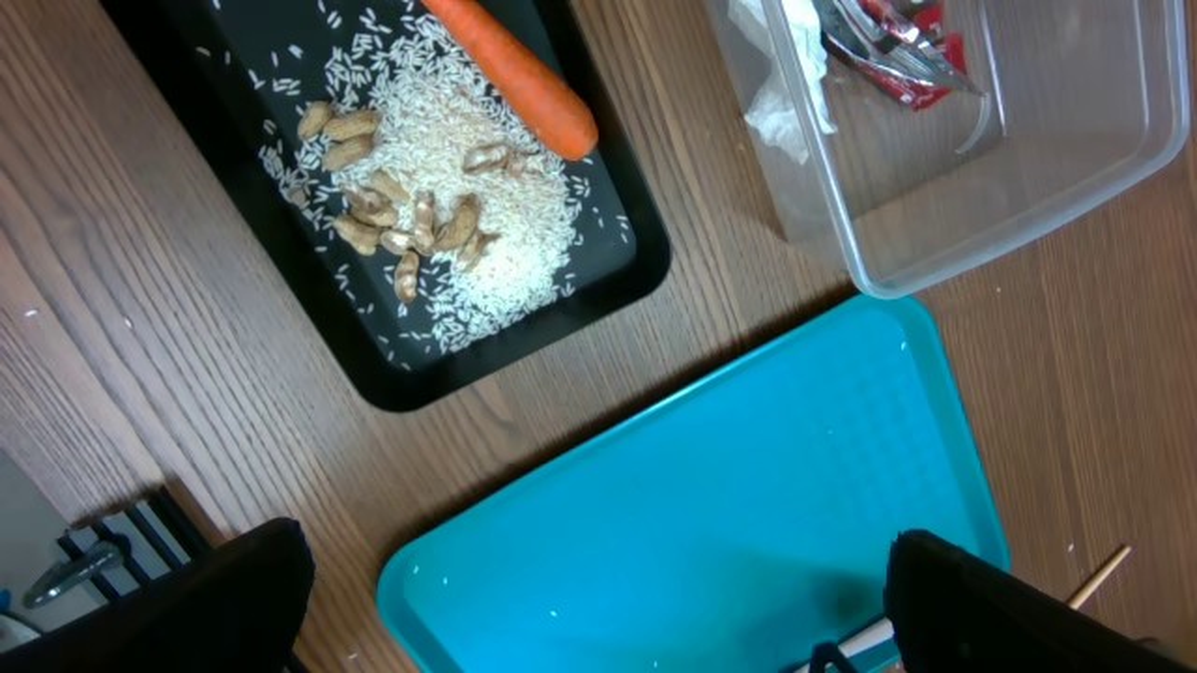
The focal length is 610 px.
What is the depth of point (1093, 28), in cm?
31.2
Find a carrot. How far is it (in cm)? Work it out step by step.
Location: (547, 103)
Opposite edges: (497, 86), (532, 52)
Apparent size = sqrt((532 - 497)^2 + (86 - 52)^2) = 49 px
Real size: about 2.4 cm
Depth = focal length * real size / apparent size = 610 * 2.4 / 49 = 29.9 cm
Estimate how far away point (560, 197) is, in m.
0.344
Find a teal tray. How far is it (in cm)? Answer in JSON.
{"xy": [679, 552], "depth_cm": 43.2}
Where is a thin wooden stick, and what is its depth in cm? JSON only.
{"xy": [1111, 563], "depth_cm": 51.4}
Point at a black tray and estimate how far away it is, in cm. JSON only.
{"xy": [401, 374], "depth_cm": 35.9}
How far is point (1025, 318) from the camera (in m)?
0.429
